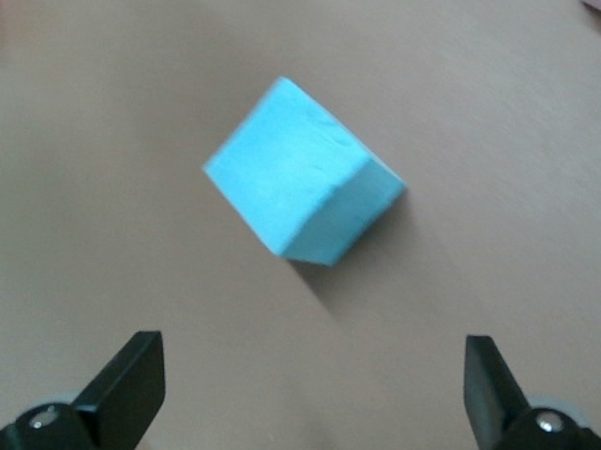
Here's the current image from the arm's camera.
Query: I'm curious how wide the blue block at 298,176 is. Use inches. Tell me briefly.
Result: About 3.2 in, judging by the image.
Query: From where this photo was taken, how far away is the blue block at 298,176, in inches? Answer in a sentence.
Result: It's roughly 9.0 in from the lens.
